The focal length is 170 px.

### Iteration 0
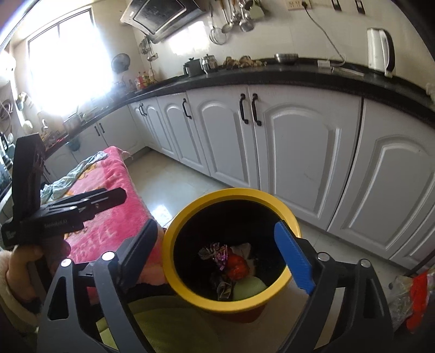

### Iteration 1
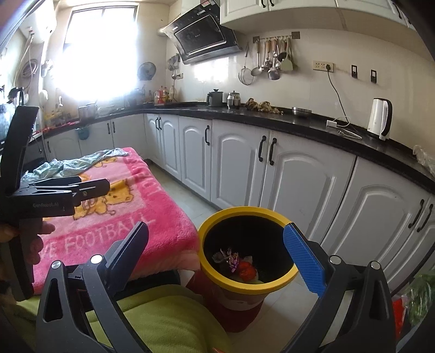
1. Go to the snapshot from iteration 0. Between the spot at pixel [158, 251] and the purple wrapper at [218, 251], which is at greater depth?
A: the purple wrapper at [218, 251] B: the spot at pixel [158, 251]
A
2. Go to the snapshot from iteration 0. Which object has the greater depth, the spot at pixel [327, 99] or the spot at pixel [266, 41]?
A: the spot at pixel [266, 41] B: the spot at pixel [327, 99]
A

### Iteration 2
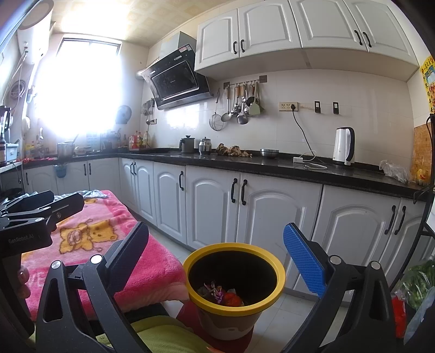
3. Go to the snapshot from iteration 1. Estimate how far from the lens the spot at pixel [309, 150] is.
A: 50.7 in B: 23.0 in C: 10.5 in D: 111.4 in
B
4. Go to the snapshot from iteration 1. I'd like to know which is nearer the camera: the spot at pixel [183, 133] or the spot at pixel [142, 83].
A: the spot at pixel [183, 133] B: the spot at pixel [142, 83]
A

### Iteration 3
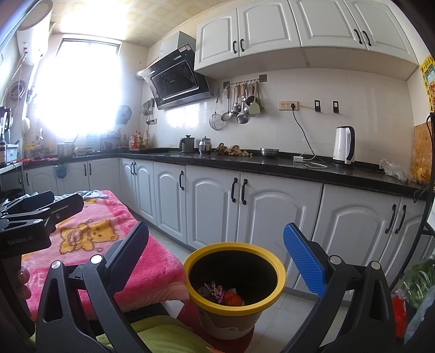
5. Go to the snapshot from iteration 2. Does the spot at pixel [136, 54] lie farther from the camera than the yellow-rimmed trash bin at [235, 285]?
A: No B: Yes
B
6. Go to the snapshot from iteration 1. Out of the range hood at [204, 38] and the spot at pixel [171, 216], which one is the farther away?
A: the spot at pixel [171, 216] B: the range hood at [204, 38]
B
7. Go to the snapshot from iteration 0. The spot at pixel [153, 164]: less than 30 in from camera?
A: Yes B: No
B
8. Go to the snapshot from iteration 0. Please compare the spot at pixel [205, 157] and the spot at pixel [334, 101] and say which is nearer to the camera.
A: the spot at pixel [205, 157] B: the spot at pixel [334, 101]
B
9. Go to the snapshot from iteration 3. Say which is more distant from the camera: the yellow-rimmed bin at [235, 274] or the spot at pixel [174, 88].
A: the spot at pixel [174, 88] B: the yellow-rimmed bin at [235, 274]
A
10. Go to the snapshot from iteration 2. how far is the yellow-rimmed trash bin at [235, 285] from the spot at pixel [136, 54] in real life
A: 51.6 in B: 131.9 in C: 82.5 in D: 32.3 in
B
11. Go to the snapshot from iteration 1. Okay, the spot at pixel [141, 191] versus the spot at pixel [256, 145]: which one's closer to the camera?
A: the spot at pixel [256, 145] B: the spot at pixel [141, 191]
B
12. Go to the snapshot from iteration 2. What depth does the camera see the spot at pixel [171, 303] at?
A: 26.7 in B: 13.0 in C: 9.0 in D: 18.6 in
A
